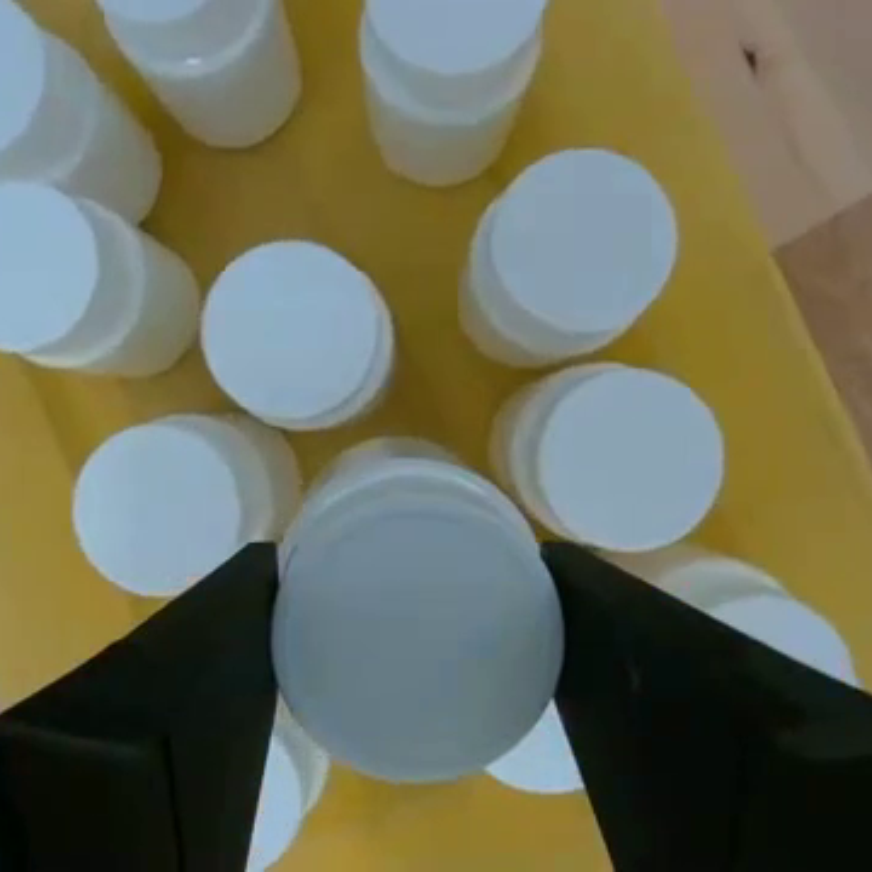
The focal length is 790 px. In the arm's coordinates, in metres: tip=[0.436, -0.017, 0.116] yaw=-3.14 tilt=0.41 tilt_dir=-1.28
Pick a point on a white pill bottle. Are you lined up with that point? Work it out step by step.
White pill bottle: pixel (412, 633)
Where the gripper would land: (420, 580)
Error right in the image ≈ 0.000 m
Error up in the image ≈ -0.004 m
Image right, in the arm's axes = (cos(yaw), sin(yaw)) = (cos(-3.14), sin(-3.14)) = (-1.000, -0.002)
Image up, in the arm's axes = (-sin(yaw), cos(yaw)) = (0.002, -1.000)
Move = error right × image right + error up × image up = 0.000 × (-1.000, -0.002) + (-0.004) × (0.002, -1.000) = (0.000, 0.004) m
Goal = tip + move = (0.436, -0.017) + (0.000, 0.004) = (0.436, -0.013) m
Length of the move = √(0.000² + 0.004²) = 0.004 m
Lined up (within 0.02 m)? 0.004 < 0.02, so yes
